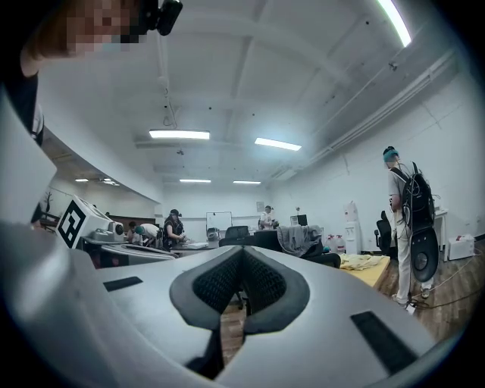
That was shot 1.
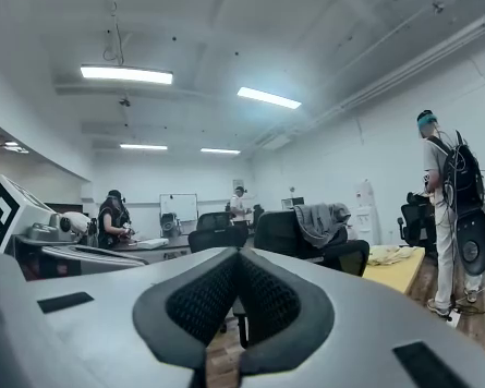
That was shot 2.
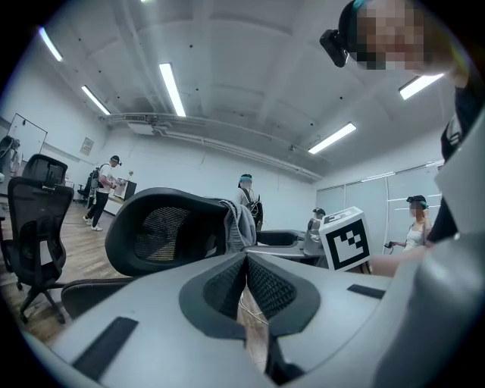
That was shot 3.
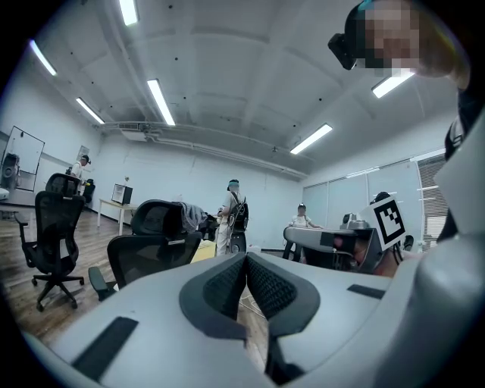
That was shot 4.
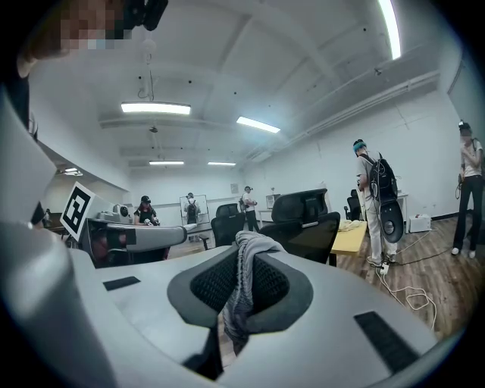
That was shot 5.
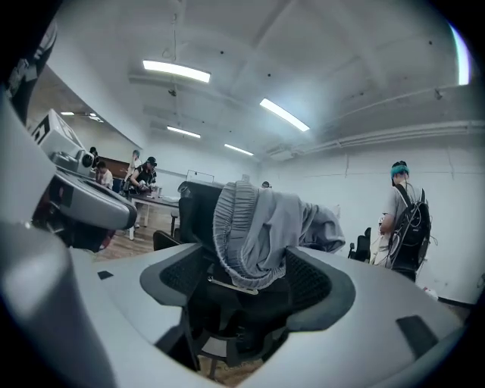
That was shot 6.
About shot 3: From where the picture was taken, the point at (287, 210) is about 12 feet away.
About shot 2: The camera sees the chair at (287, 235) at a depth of 2 feet.
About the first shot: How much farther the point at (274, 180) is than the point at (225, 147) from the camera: 5 feet.
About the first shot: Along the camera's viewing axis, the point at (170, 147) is 11 feet out.
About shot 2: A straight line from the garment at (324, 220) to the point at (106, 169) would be 20 feet long.
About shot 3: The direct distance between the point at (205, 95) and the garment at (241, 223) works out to 11 feet.
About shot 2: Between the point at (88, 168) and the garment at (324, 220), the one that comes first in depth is the garment at (324, 220).
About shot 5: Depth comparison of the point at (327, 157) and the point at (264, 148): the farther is the point at (264, 148).
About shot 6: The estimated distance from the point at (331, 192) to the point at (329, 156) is 4 feet.
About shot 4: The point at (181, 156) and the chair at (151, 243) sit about 12 feet from each other.
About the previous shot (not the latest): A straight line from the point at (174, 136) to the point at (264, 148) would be 11 feet long.
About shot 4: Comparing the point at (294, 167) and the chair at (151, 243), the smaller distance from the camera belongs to the chair at (151, 243).
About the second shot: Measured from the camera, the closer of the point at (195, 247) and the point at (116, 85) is the point at (195, 247).
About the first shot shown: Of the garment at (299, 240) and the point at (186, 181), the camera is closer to the garment at (299, 240).
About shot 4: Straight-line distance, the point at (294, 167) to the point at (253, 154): 5 feet.
